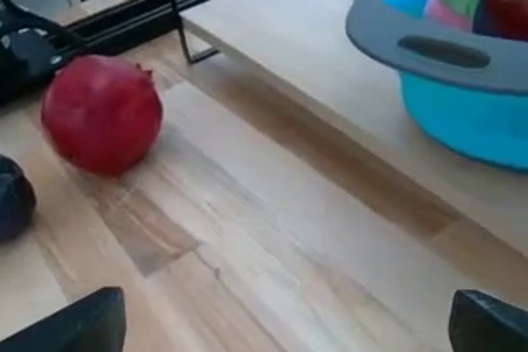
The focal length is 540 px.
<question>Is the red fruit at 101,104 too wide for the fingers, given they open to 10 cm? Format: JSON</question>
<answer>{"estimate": false}</answer>
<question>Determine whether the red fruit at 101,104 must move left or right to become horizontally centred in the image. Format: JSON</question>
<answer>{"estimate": "right"}</answer>
